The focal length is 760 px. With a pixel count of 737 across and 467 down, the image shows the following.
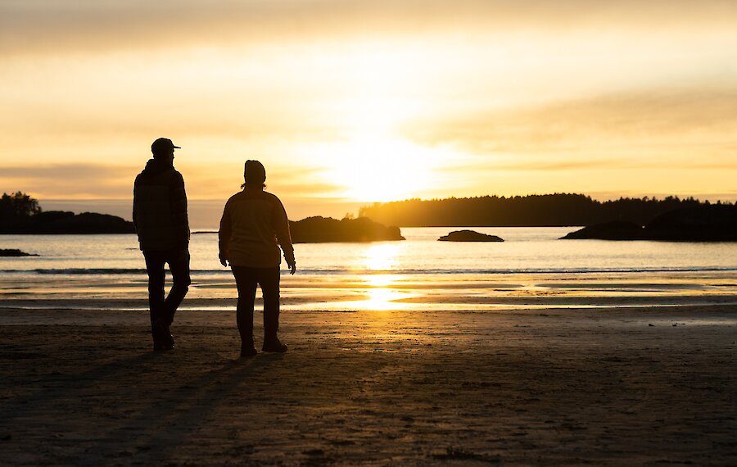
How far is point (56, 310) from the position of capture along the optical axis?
56.7 ft

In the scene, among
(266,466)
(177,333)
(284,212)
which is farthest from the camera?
(177,333)

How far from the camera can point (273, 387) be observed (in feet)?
22.9

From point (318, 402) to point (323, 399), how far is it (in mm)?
133

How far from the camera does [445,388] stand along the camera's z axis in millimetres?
6949

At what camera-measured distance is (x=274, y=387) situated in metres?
6.98

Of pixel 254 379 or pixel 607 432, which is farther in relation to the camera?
pixel 254 379

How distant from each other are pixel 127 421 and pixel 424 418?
2.22m

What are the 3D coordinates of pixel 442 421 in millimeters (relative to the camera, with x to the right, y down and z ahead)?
(553, 1402, 5656)

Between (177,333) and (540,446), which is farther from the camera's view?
(177,333)

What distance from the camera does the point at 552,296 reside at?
2439 cm

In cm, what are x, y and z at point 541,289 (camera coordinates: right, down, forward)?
(641, 208, 2808)

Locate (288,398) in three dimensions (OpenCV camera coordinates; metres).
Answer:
(-0.68, 1.41, 6.48)

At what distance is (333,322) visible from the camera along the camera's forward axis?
45.9ft

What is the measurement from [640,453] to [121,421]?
3.64 m

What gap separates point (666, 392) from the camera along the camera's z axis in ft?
22.1

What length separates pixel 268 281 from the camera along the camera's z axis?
891 centimetres

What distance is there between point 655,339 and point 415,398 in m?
5.93

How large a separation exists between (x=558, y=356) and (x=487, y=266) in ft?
156

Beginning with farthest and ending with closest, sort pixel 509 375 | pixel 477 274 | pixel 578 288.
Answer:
pixel 477 274 → pixel 578 288 → pixel 509 375

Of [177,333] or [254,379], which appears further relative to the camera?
[177,333]

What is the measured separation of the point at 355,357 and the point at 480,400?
2.68 meters

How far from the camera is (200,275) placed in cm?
4025
